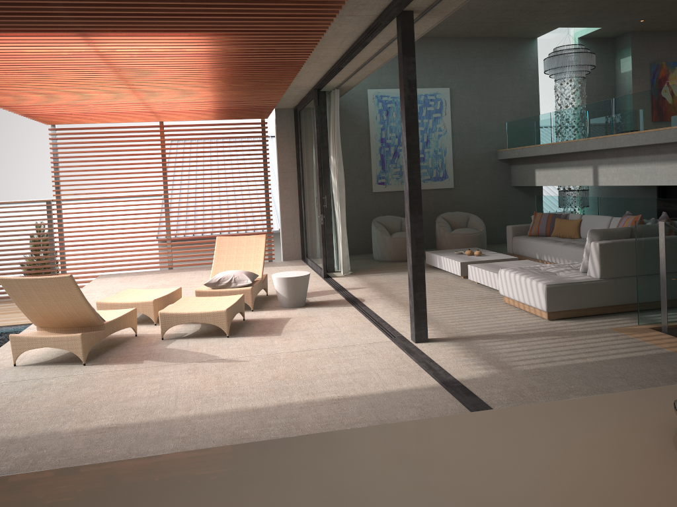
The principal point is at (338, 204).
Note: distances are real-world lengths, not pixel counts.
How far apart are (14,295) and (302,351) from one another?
2.60 meters

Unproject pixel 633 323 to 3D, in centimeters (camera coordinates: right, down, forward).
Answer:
(280, 113, 554)

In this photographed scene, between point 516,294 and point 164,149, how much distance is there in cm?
726

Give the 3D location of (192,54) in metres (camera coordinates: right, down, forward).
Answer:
(-1.39, -1.43, 5.54)

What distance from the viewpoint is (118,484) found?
1.17 m

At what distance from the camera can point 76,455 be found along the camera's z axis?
337 centimetres

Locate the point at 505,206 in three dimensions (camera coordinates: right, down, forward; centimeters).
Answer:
(351, 4, 1230)

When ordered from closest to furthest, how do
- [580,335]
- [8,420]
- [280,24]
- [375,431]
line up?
[375,431] → [8,420] → [280,24] → [580,335]

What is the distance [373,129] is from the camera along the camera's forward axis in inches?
459

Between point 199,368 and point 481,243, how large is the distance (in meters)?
6.83

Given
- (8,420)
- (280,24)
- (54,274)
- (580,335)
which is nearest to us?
(8,420)

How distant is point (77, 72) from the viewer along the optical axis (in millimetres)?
6156

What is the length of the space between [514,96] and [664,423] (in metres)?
11.7

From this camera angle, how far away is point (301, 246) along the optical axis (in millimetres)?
11464

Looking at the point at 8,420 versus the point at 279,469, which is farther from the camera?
the point at 8,420

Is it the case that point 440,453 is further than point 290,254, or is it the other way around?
point 290,254

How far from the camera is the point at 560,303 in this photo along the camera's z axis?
226 inches

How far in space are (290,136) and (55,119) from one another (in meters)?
4.11

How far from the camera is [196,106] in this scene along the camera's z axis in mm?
9104

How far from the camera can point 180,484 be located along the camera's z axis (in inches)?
45.4

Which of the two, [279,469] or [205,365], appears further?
[205,365]

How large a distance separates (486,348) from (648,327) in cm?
163

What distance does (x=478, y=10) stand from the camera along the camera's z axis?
1003 centimetres
